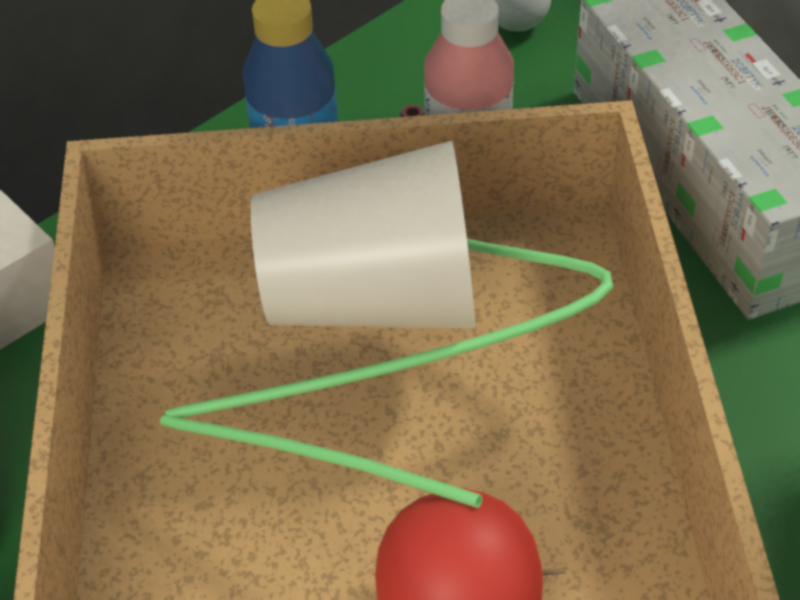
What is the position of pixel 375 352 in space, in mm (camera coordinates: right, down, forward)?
(-13, 27, 730)

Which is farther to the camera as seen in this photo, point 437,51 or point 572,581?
point 437,51

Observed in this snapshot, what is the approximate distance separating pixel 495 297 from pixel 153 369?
0.607ft

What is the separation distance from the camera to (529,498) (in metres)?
0.667

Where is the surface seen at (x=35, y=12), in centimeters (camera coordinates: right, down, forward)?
(-28.4, -22.4, 109.3)

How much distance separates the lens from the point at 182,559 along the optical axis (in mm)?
650

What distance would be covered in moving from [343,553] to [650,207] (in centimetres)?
22.6

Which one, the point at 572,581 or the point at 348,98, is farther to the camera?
the point at 348,98

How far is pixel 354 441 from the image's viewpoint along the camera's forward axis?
692 millimetres

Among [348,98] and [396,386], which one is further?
[348,98]

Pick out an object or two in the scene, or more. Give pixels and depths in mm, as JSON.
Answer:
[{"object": "cup", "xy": [367, 246], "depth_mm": 623}]

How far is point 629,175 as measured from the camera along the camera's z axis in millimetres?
731

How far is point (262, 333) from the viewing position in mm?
740

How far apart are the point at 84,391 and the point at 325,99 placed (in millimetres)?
198

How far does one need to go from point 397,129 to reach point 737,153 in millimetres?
177

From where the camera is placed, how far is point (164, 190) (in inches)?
29.86

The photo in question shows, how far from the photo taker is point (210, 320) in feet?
2.452

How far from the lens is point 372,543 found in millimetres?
653
